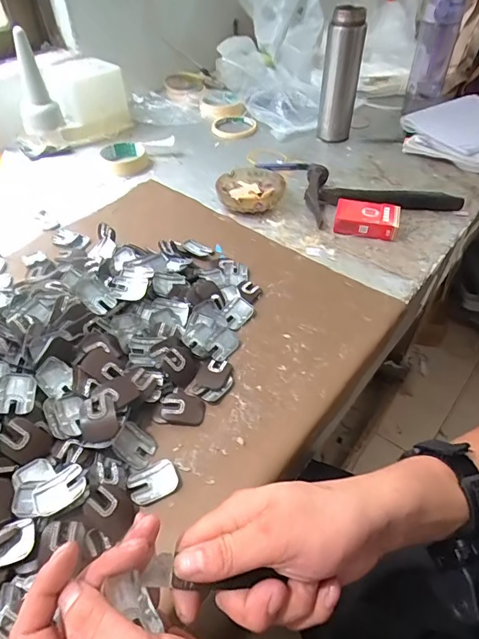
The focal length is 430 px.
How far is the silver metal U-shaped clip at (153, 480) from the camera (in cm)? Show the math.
Endpoints: (130, 497), (178, 472)
True size ≈ 4.6 cm
Size in pixels = √((178 − 130)² + (497 − 472)²) = 54 px
Distance from the camera = focal length × true size / size in pixels = 430 × 4.6 / 54 = 36.6 cm
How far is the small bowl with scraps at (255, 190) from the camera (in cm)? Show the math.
Endpoints: (215, 189), (285, 189)
True size ≈ 10.9 cm
Size in pixels = 285 − 215 = 70 px
Distance from the camera = focal length × true size / size in pixels = 430 × 10.9 / 70 = 67.0 cm
